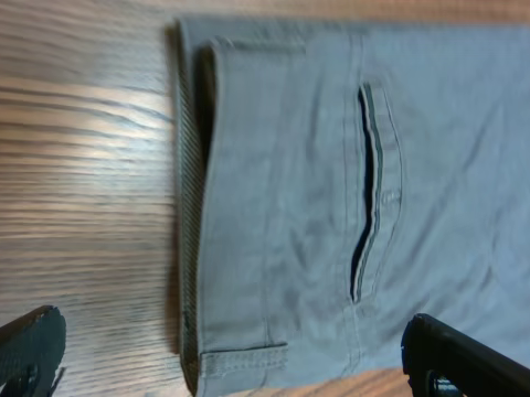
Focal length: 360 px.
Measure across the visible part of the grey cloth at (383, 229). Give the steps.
Physical span: about 21.7 cm
Edge pixels: (383, 24), (383, 367)
Span in pixels = 367 - 24 = 343 px
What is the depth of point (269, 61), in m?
0.164
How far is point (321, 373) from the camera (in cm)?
20.8
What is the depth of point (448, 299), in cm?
26.9
